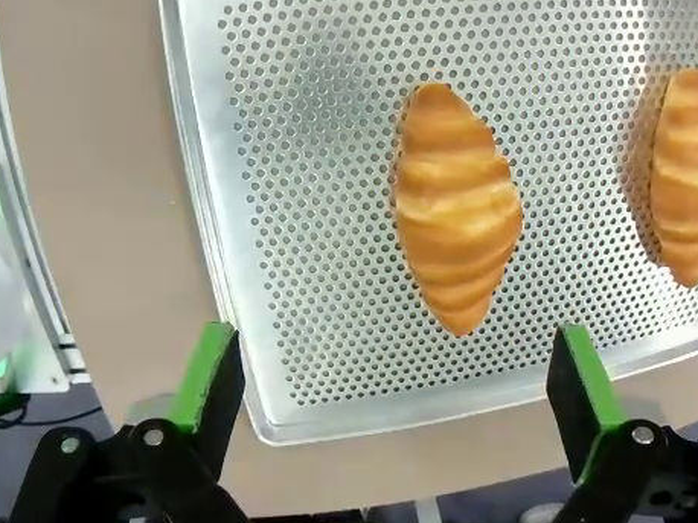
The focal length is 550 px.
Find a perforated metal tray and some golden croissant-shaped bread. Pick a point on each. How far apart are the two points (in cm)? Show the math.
Perforated metal tray: pixel (297, 48), depth ≈ 28.6 cm
Golden croissant-shaped bread: pixel (457, 198), depth ≈ 27.5 cm
Difference in the image plane ≈ 11.5 cm
Depth difference = 28.6 − 27.5 = 1.1 cm
Total distance = √(difference in the image plane² + depth difference²) = √(11.5² + 1.1²) = 11.6 cm
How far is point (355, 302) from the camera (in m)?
0.333
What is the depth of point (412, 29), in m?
0.291
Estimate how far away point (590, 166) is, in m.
0.329
